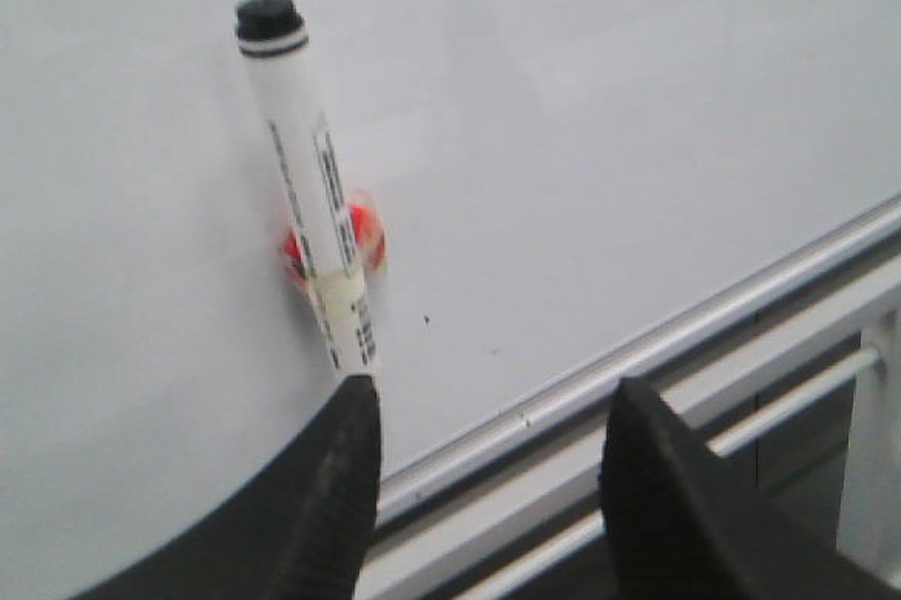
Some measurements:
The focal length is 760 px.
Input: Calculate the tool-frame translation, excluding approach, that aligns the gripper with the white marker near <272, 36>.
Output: Aligning the claw with the white marker near <272, 36> in the end effector's frame takes 1.8 in to the left and 2.0 in up.
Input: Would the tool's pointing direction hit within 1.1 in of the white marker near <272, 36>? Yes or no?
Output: no
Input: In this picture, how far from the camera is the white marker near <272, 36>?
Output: From the lens, the white marker near <272, 36> is about 6.5 in away.
